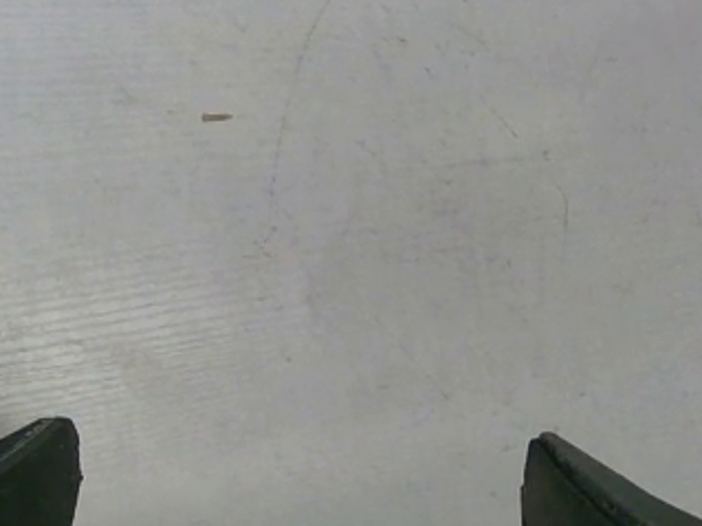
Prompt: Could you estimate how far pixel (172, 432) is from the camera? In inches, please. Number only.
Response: 13.0

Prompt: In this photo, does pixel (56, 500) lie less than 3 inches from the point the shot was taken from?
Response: No.

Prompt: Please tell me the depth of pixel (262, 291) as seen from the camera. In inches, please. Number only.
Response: 13.8

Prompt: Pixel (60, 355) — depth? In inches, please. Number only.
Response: 12.8

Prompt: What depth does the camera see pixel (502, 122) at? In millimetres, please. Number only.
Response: 394

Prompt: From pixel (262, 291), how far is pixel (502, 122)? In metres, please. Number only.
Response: 0.134

